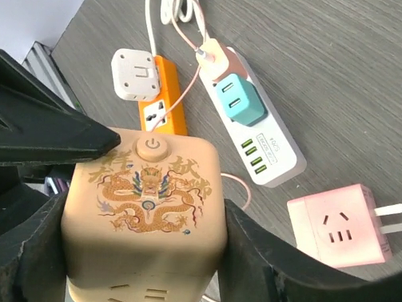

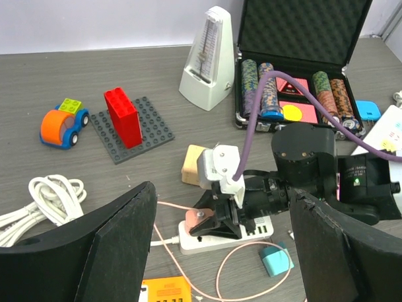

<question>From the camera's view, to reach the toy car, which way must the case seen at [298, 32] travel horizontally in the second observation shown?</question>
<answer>left</answer>
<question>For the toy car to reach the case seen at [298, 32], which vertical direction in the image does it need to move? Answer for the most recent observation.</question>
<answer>up</answer>
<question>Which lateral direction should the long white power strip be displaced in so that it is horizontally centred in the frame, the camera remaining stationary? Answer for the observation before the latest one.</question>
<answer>left</answer>
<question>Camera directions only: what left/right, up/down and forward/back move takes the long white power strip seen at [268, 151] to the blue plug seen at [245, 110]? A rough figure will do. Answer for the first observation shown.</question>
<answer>3 cm left, 4 cm up, 2 cm back</answer>
